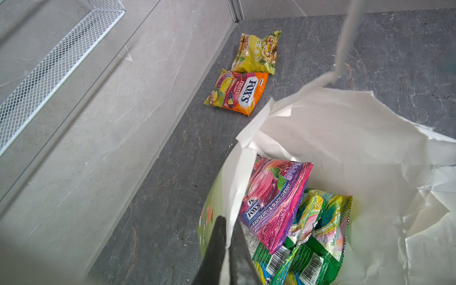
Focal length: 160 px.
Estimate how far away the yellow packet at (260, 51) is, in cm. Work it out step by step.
Real size ≈ 11.7 cm
Edges: (238, 48), (276, 54)
Size in the image = √((276 - 238)² + (54 - 48)²) = 38 px
Depth = focal length × real size / size in the image = 160 × 11.7 / 38 = 49.3 cm
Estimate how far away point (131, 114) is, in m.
0.433
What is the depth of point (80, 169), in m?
0.371
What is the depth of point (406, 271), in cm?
14.3
